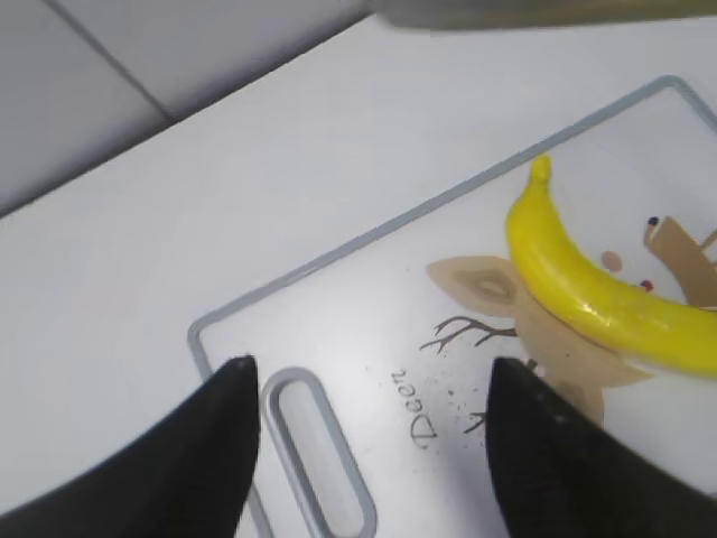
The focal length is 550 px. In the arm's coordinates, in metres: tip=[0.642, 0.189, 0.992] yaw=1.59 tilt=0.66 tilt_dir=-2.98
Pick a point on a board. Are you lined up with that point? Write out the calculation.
Board: pixel (370, 335)
Going straight down, the gripper lands at: (406, 413)
Offset right in the image ≈ -0.022 m
Offset up in the image ≈ 0.046 m
Image right, in the arm's axes = (cos(yaw), sin(yaw)) = (cos(1.59), sin(1.59)) = (-0.019, 1.000)
Image up, in the arm's axes = (-sin(yaw), cos(yaw)) = (-1.000, -0.019)
Move = offset right × image right + offset up × image up = -0.022 × (-0.019, 1.000) + 0.046 × (-1.000, -0.019) = (-0.046, -0.023) m
Goal = tip + move = (0.642, 0.189) + (-0.046, -0.023) = (0.596, 0.166) m
Distance to move = √((-0.046)² + (-0.023)²) = 0.051 m
Lined up (within 0.02 m)? 0.051 ≥ 0.02, so no
